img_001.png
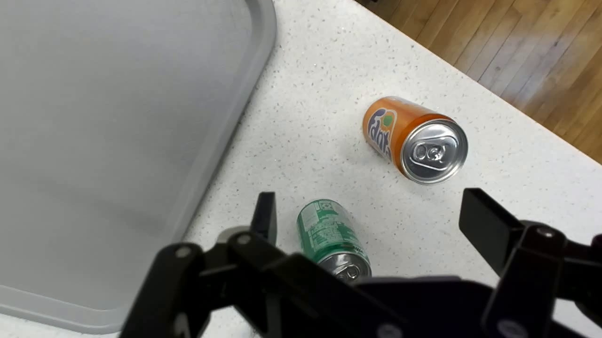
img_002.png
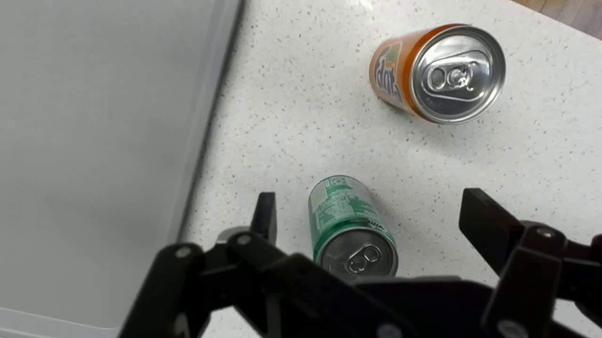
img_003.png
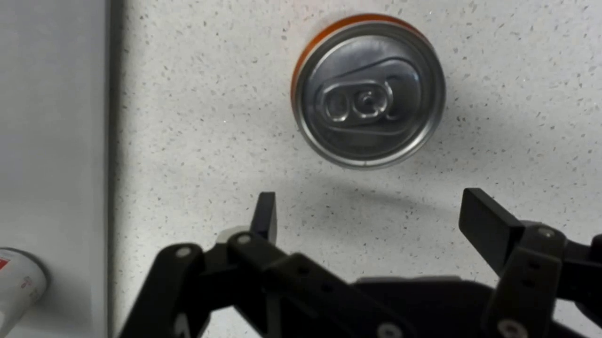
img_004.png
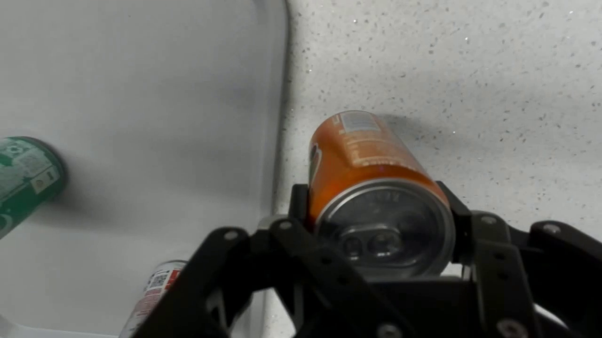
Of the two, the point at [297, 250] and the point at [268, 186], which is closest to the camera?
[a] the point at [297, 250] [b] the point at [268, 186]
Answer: a
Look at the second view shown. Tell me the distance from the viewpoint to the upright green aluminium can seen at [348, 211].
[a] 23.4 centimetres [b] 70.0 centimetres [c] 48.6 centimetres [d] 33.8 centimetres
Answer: a
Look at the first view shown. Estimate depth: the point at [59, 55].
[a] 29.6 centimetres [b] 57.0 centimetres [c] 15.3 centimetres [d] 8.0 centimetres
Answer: a
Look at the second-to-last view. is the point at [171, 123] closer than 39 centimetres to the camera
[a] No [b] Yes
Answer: b
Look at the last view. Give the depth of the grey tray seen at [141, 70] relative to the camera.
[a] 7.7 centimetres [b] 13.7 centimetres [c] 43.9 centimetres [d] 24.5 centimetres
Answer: d
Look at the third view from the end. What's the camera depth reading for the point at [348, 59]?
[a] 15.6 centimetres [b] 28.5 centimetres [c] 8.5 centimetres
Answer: b
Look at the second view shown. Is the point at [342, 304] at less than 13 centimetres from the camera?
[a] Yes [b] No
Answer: a
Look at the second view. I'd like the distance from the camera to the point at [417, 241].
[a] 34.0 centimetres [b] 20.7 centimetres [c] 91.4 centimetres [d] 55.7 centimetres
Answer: a
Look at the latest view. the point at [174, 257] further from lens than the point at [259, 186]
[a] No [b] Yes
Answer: b
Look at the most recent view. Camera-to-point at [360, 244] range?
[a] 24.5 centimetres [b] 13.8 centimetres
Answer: b
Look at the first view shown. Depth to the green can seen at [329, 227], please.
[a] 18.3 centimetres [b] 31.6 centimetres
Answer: b
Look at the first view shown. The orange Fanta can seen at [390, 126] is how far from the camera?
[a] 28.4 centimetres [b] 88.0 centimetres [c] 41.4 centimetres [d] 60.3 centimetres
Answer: a
